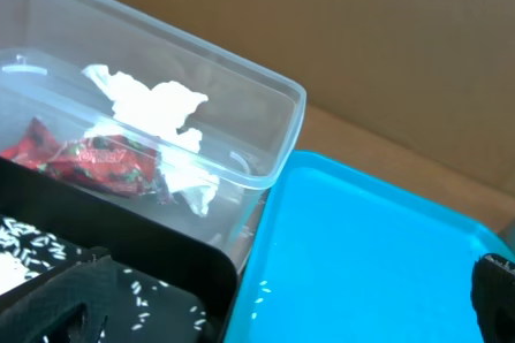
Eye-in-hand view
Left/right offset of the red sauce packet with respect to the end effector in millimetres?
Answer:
125mm to the left, roughly.
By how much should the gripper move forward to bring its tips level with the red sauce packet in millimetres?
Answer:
143mm forward.
